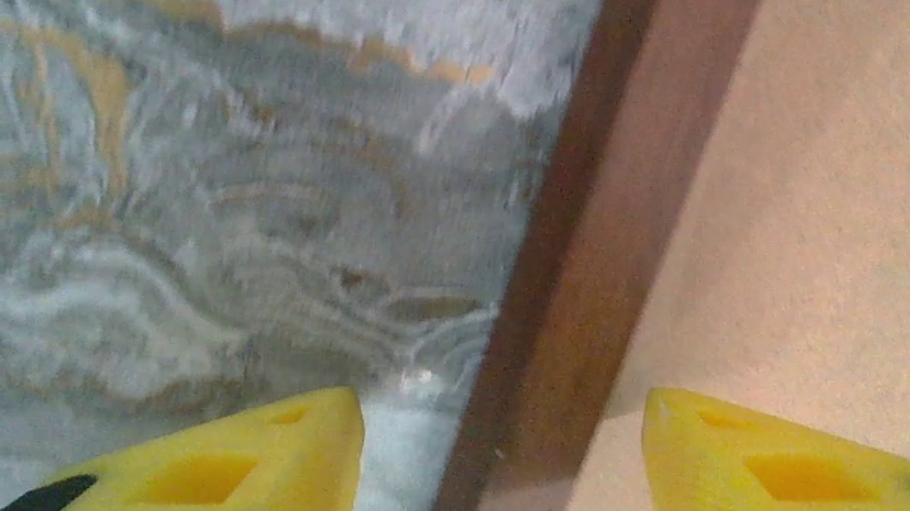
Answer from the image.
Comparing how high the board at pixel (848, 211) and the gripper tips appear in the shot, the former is higher.
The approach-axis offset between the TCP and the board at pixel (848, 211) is 3 cm.
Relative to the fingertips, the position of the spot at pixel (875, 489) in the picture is lower.
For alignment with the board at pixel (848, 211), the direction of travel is right.
